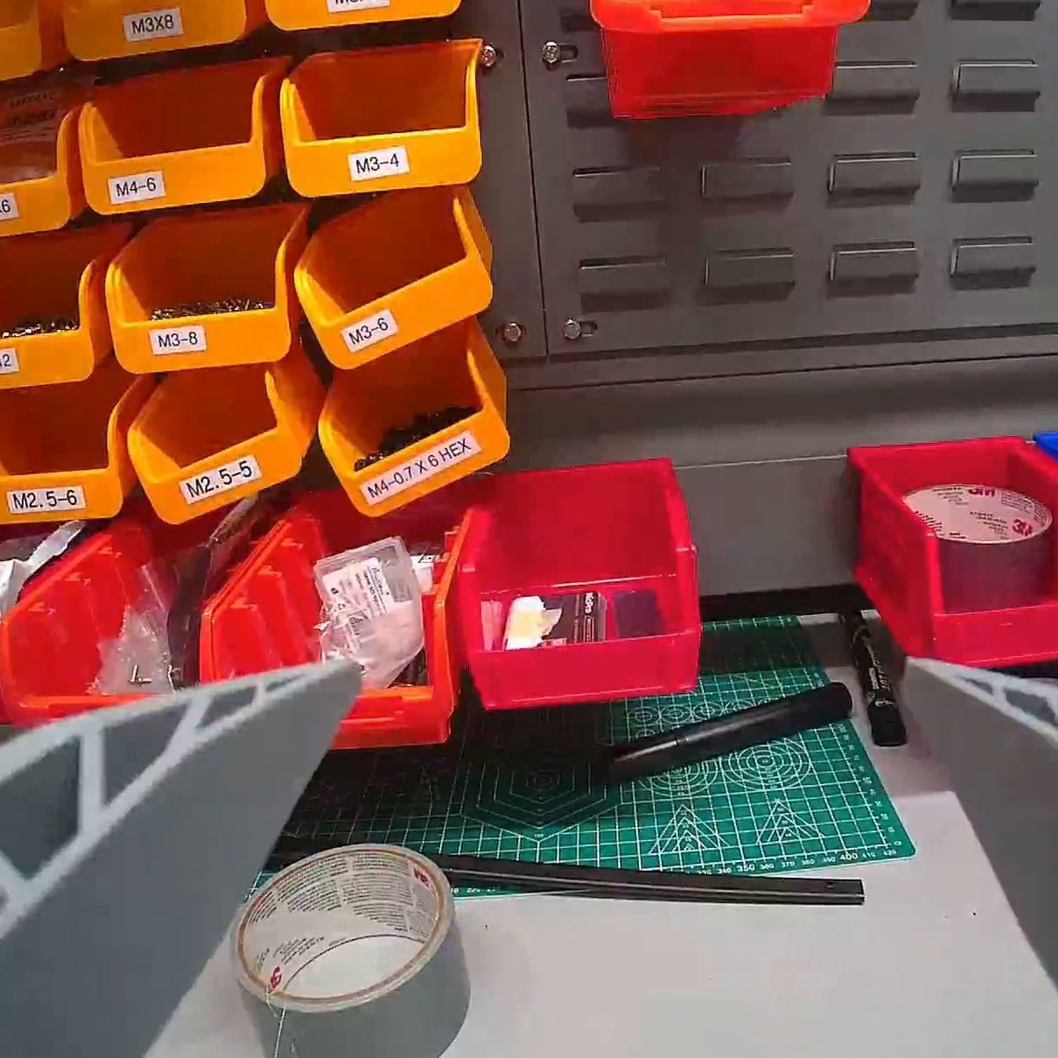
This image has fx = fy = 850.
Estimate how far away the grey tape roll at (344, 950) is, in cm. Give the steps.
Physical size ≈ 8.2 cm
Edges: (243, 993), (461, 947)
Apparent size = √((461 − 243)² + (993 − 947)²) = 223 px
Depth = focal length × physical size / apparent size = 850 × 8.2 / 223 = 31.3 cm
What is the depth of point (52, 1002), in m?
0.060
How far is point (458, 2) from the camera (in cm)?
37.1
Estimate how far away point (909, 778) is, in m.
0.450
